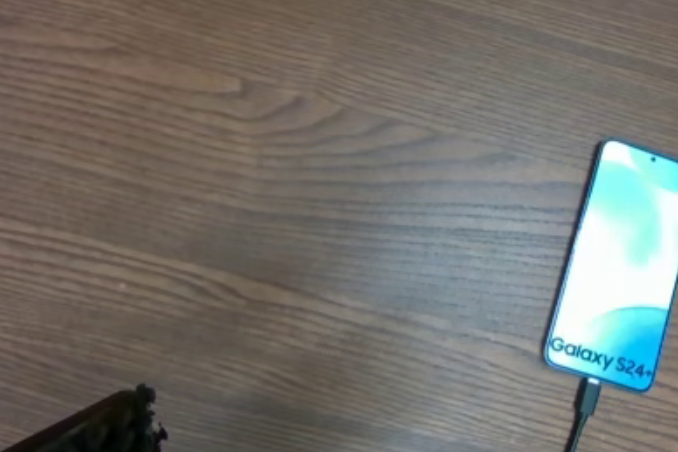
Lining my fingers up with the phone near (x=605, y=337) takes a sideways move of 116 mm to the right.
Along the gripper's pointing direction, the phone lies ahead of the fingertips by 227 mm.
